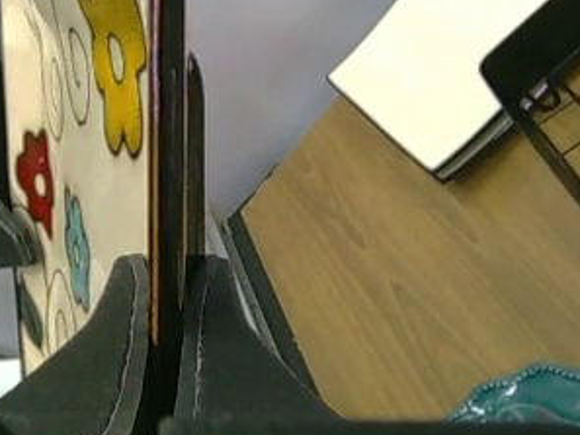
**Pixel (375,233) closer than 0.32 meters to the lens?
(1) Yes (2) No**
(2)

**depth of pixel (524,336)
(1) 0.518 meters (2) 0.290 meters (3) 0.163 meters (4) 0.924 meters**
(1)

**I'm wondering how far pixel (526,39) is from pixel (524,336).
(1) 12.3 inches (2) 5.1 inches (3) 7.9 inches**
(3)

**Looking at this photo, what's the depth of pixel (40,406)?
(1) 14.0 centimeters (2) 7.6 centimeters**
(2)

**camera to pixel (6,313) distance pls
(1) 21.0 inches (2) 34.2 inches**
(2)

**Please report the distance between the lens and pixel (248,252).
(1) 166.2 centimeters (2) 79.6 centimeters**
(2)

